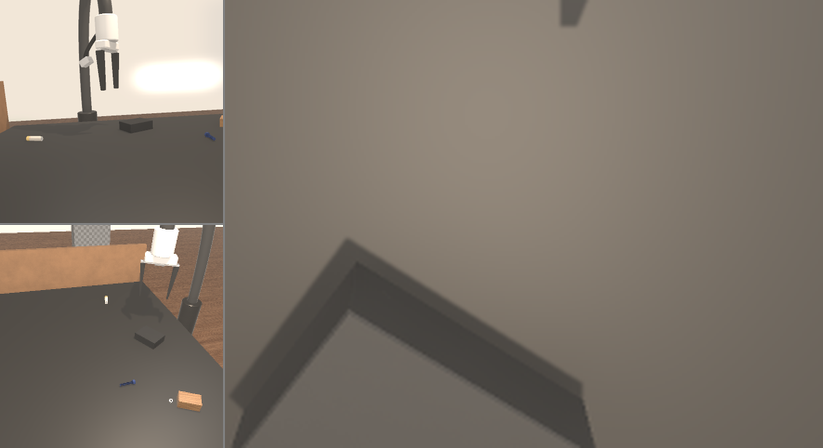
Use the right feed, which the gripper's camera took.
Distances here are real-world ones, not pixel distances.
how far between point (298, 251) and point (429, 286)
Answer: 1.6 inches.
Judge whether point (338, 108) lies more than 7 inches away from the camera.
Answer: Yes.
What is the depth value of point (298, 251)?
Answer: 9.5 inches.
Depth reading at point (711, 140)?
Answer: 9.4 inches.
